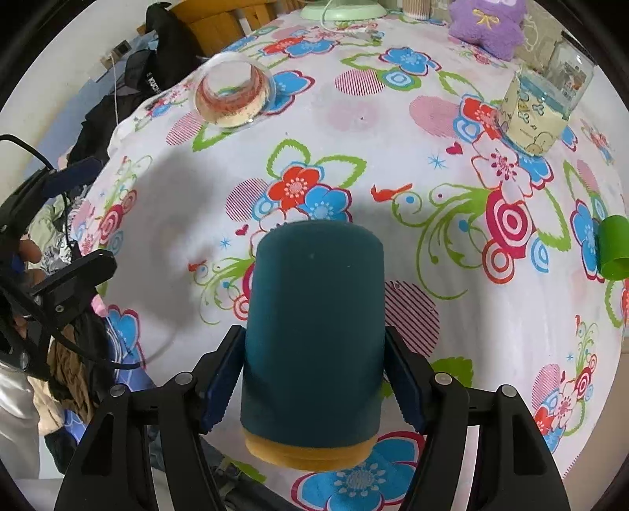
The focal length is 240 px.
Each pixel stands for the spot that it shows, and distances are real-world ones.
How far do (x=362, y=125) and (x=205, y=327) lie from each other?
0.200 metres

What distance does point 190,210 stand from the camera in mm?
182

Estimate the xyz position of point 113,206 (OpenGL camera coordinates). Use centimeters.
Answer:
(-24.1, 7.5, -21.2)

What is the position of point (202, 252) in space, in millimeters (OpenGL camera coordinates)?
(-83, 12, -169)

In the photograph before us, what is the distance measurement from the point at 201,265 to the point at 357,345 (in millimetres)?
131

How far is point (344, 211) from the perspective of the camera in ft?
0.516

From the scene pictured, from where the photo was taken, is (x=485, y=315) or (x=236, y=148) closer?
(x=485, y=315)

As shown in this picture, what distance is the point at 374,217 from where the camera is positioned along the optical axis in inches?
6.01

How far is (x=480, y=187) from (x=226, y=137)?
0.227 metres

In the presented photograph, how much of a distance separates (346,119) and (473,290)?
0.552ft

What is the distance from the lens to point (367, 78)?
0.193m

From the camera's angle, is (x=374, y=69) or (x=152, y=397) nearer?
(x=152, y=397)

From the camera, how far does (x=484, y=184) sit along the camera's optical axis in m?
0.145

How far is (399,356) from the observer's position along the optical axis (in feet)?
0.294

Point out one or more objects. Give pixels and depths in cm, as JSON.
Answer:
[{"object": "dark teal cup", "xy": [315, 322], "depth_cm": 8.7}, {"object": "floral tablecloth", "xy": [392, 117], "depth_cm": 17.3}]

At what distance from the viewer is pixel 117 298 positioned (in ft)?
0.576

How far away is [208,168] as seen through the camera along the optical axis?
0.628ft

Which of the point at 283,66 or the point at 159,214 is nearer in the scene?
the point at 159,214
